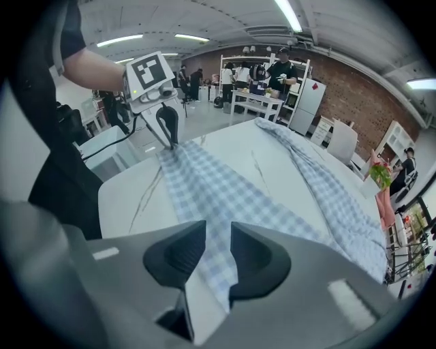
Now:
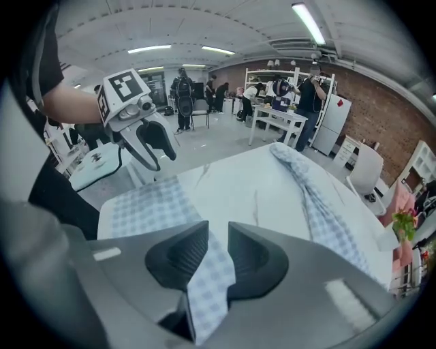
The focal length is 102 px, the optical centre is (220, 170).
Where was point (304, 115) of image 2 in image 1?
[281, 98]
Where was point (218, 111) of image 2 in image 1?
[194, 100]
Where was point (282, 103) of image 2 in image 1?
[259, 87]
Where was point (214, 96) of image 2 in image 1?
[188, 84]
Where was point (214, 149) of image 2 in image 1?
[196, 137]
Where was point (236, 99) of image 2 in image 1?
[212, 87]
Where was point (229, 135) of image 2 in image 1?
[209, 122]
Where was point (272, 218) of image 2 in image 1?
[270, 168]
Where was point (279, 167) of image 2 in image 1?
[266, 135]
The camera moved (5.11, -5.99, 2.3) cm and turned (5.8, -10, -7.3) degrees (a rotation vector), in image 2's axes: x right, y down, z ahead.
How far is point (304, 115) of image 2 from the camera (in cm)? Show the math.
Match in image 1: (281, 98)
Lens distortion: too large to triangulate
Depth ≈ 142.5 cm
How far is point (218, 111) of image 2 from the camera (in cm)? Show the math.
Match in image 1: (194, 100)
Lens distortion: too large to triangulate
Depth ≈ 467.8 cm
